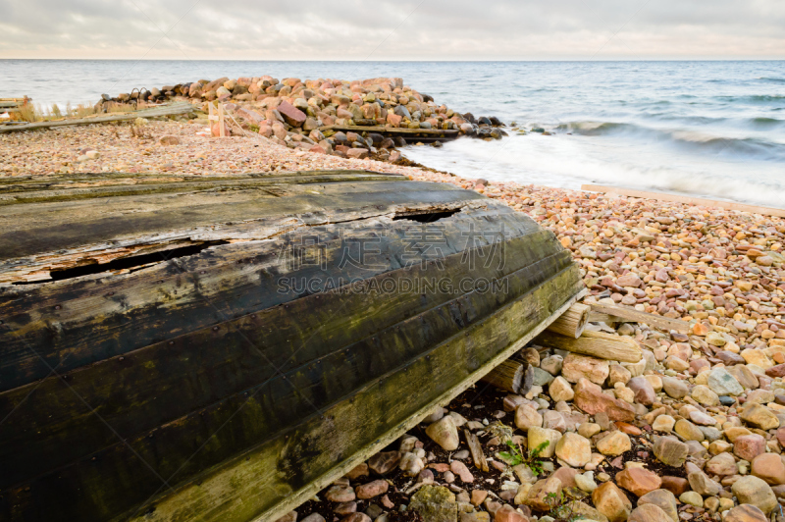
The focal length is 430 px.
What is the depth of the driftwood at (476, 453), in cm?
235.4
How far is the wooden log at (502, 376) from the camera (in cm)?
278.1
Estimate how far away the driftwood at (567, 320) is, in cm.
318.0
